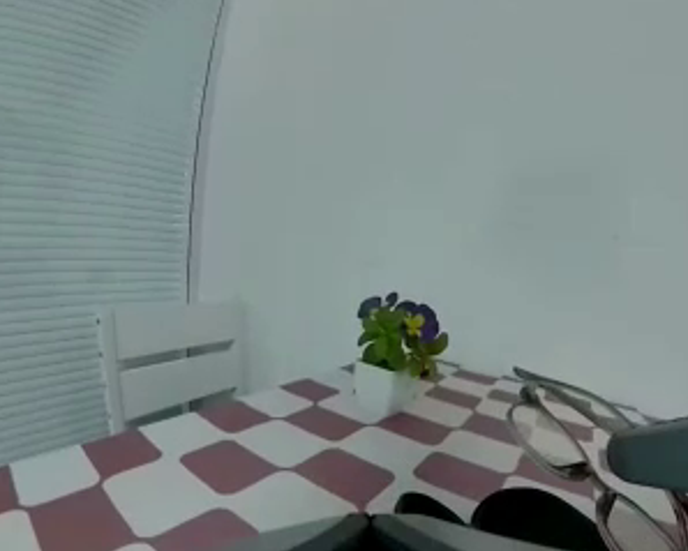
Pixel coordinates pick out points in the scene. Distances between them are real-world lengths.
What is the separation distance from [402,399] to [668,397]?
510 millimetres

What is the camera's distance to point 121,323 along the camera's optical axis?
61.9cm

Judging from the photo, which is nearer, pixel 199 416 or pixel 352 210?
pixel 199 416

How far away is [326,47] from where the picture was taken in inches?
36.25

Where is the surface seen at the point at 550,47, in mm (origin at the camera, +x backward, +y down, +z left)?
(-603, -481, -398)

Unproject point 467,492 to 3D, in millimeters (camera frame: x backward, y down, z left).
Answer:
(-253, 187, -108)

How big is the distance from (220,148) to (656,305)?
3.197 feet

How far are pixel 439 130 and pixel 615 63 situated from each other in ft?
1.239

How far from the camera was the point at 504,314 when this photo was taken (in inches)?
25.36

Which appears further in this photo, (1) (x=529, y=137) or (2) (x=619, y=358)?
(1) (x=529, y=137)

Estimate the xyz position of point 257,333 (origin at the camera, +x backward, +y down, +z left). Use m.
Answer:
(-1.028, 0.168, 0.262)

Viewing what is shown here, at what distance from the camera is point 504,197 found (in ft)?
2.146

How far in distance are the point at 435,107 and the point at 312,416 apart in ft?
2.249

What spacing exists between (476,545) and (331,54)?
1.082 m

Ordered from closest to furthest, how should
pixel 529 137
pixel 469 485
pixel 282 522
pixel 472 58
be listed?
pixel 282 522
pixel 469 485
pixel 529 137
pixel 472 58

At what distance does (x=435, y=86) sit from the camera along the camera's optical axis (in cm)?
74.3

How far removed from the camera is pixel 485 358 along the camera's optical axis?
66.0cm

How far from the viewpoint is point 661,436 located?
0.319 ft

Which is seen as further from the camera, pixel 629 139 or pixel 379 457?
pixel 629 139

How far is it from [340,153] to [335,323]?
43.1 centimetres

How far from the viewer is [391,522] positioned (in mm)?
84

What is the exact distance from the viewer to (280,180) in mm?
1000

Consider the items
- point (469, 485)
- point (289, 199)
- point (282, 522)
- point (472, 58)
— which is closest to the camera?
point (282, 522)
